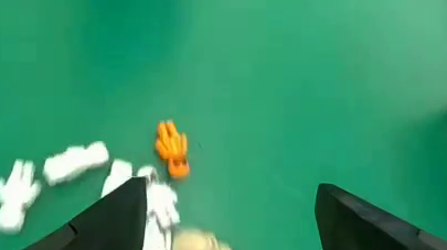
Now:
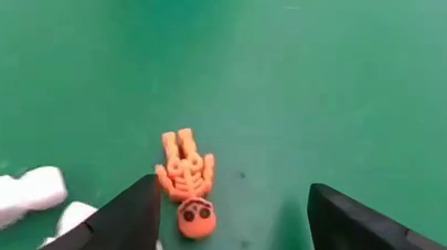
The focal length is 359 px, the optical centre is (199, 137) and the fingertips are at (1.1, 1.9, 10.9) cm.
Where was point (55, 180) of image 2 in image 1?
[103, 151]
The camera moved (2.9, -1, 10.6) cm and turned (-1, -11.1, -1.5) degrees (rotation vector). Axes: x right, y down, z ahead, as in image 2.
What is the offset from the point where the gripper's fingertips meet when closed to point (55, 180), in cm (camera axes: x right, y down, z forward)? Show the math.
Same point in image 1: (103, 151)
Lens distortion: small
With the camera's turn undone = (103, 151) rotated by (1, 11.1, 1.5) degrees = (174, 143)
Disparity in x = 174 - 55 = 119 px
Pixels from centre = 174 - 199 = -25 px
Depth = (focal length · move right - pixels from centre · move ahead) / disparity = (359 · 2.9 - (-25) · 10.6) / 119 = (1041.1 - (-265)) / 119 = 1306.1 / 119 = 11.0 cm
Right of the camera = (x - centre x) · depth / focal length = (55 - 199) · 11.0 / 359 = -4.4 cm
Down from the camera = (y - centre y) · depth / focal length = (180 - 137) · 11.0 / 359 = 1.3 cm
Offset = (right, down, depth) - fingertips = (-4.4, 1.3, 11.0) - (1.1, 1.9, 10.9) = (-5.5, -0.6, 0.1) cm
Between the fingers? no
